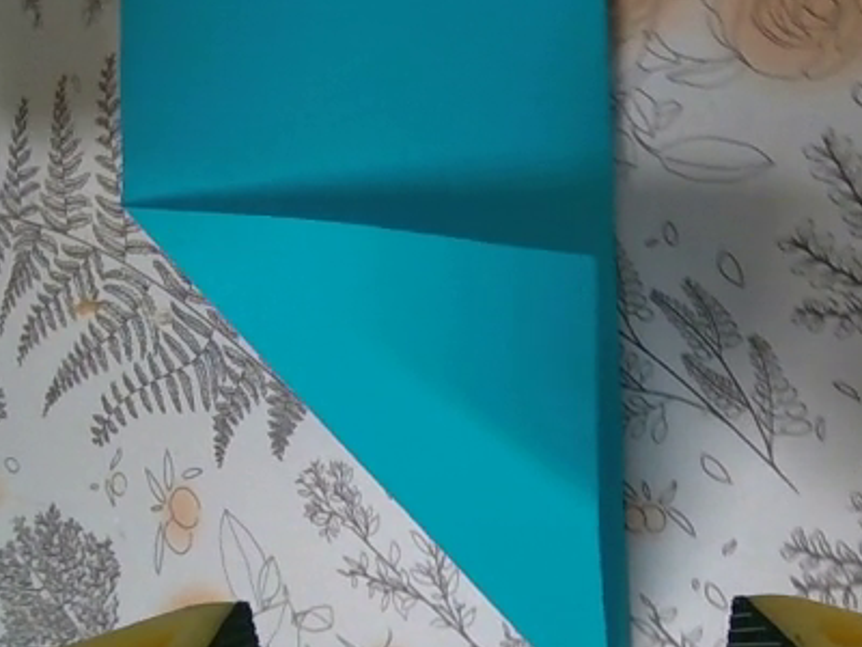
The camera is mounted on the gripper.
Find the gripper displacement, left-right and up-down in the camera view, that aligns it with the blue paper @ (365, 16).
Answer:
Slide 24mm left and 55mm up.
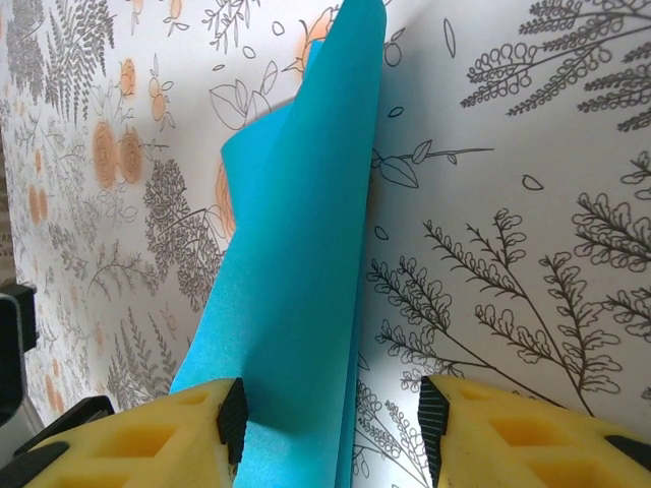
Find the gripper displacement, left-right and up-down in the camera view, that aligns it with the blue paper @ (277, 329).
Answer:
Slide 13mm left and 15mm up.
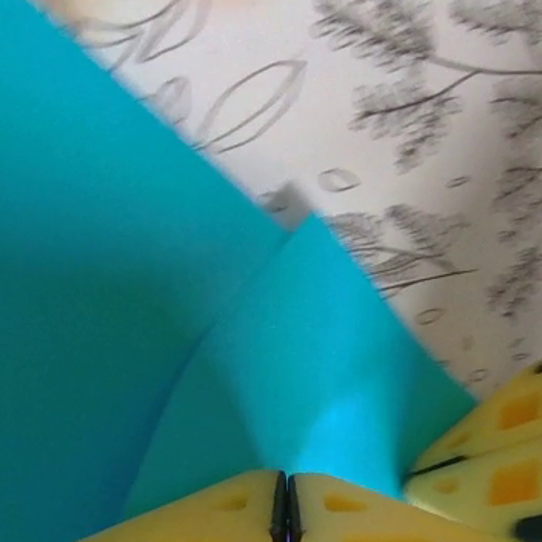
Find the gripper displacement, left-right and up-down in the camera view, that aligns it with the paper @ (515, 108).
Answer:
Slide 47mm right and 50mm up.
